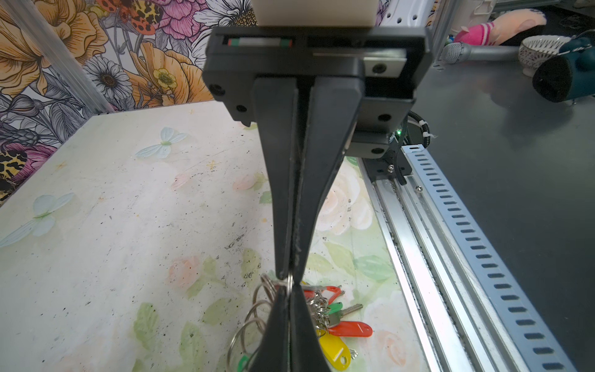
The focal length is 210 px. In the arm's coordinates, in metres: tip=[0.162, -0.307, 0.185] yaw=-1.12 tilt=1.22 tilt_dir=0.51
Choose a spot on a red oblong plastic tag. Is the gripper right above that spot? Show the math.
Red oblong plastic tag: pixel (349, 330)
Spot straight below the gripper: (311, 350)
Error right in the picture: about 0.042 m
Error up in the picture: about 0.014 m
Picture right, in the arm's axes = (cos(yaw), sin(yaw)) = (cos(-1.12), sin(-1.12)) = (0.436, -0.900)
Picture up, in the arm's axes = (-sin(yaw), cos(yaw)) = (0.900, 0.436)
Move = error right * picture right + error up * picture up = 0.042 * (0.436, -0.900) + 0.014 * (0.900, 0.436) = (0.031, -0.032) m
New position = tip + move = (0.162, -0.307) + (0.031, -0.032) = (0.193, -0.339) m
Length of the move = sqrt(0.031^2 + (-0.032)^2) = 0.045 m
Lined up (within 0.02 m)? 0.045 >= 0.02, so no
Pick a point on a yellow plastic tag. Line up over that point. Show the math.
Yellow plastic tag: pixel (335, 349)
Spot straight below the gripper: (311, 350)
Error right in the picture: about 0.025 m
Error up in the picture: about -0.001 m
Picture right, in the arm's axes = (cos(yaw), sin(yaw)) = (cos(-1.12), sin(-1.12)) = (0.436, -0.900)
Picture up, in the arm's axes = (-sin(yaw), cos(yaw)) = (0.900, 0.436)
Move = error right * picture right + error up * picture up = 0.025 * (0.436, -0.900) + (-0.001) * (0.900, 0.436) = (0.010, -0.023) m
New position = tip + move = (0.162, -0.307) + (0.010, -0.023) = (0.172, -0.330) m
Length of the move = sqrt(0.010^2 + (-0.023)^2) = 0.025 m
Lined up before moving (within 0.02 m)? 0.025 >= 0.02, so no
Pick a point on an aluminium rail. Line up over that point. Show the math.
Aluminium rail: pixel (418, 245)
Spot straight below the gripper: (311, 350)
Error right in the picture: about 0.157 m
Error up in the picture: about 0.107 m
Picture right, in the arm's axes = (cos(yaw), sin(yaw)) = (cos(-1.12), sin(-1.12)) = (0.436, -0.900)
Picture up, in the arm's axes = (-sin(yaw), cos(yaw)) = (0.900, 0.436)
Move = error right * picture right + error up * picture up = 0.157 * (0.436, -0.900) + 0.107 * (0.900, 0.436) = (0.165, -0.095) m
New position = tip + move = (0.162, -0.307) + (0.165, -0.095) = (0.327, -0.402) m
Length of the move = sqrt(0.165^2 + (-0.095)^2) = 0.190 m
Lined up before moving (within 0.02 m)? 0.190 >= 0.02, so no
